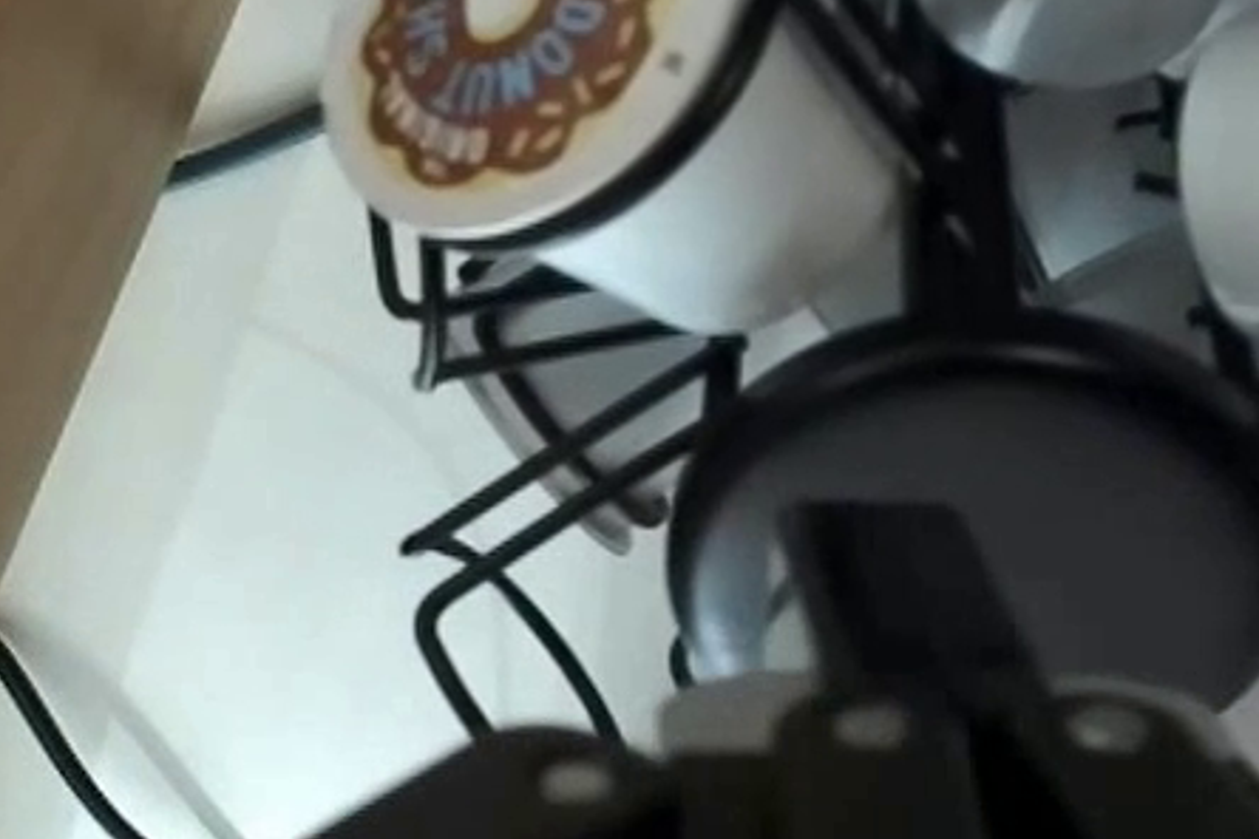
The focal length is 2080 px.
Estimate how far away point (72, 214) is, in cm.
41.9
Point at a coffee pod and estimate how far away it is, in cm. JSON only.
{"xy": [551, 126], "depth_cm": 19.7}
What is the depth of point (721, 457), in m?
0.224
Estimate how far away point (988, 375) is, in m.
0.209
